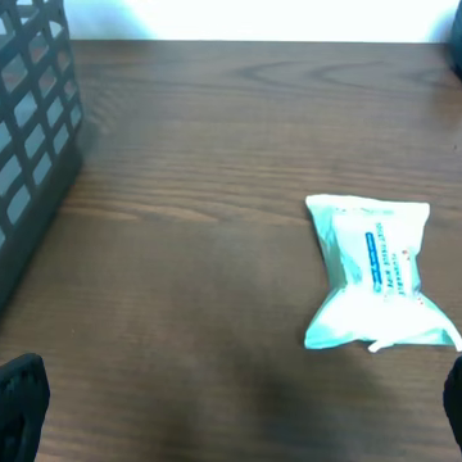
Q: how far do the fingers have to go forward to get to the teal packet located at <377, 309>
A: About 0.109 m
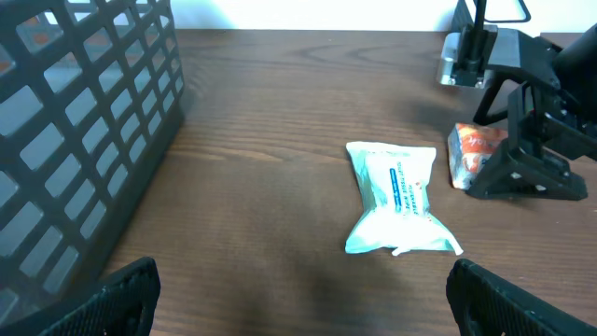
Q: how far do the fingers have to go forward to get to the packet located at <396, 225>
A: About 0.109 m
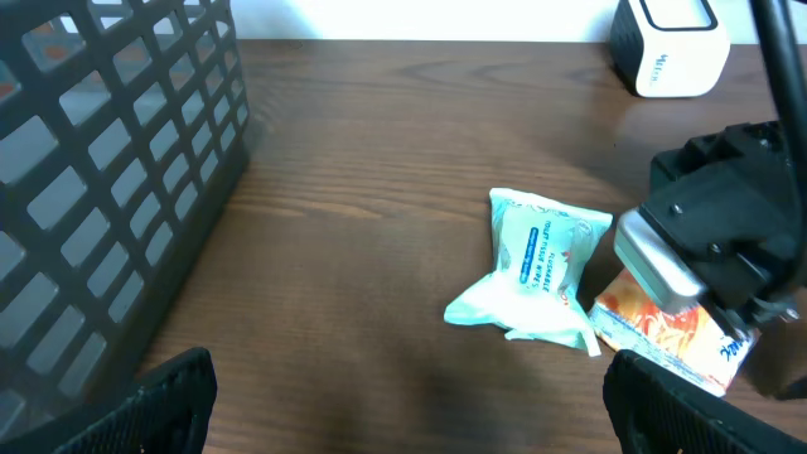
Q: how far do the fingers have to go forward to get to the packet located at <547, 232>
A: About 0.147 m
